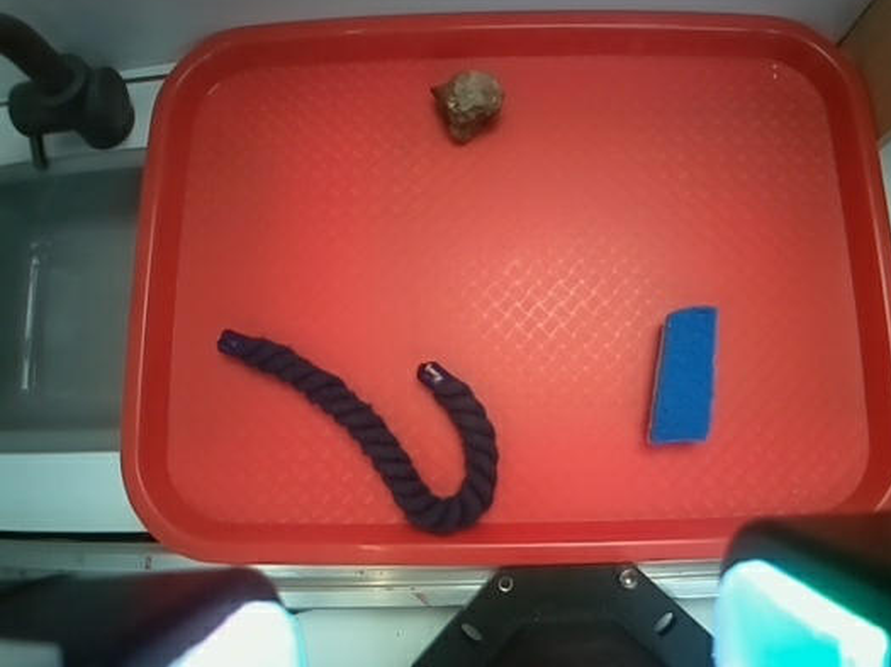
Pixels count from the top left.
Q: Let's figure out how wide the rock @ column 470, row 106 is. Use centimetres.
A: 3.6
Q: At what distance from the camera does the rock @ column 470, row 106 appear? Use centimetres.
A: 29.2
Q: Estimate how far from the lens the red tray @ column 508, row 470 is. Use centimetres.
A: 28.9
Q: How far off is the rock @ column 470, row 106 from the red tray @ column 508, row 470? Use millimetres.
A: 192
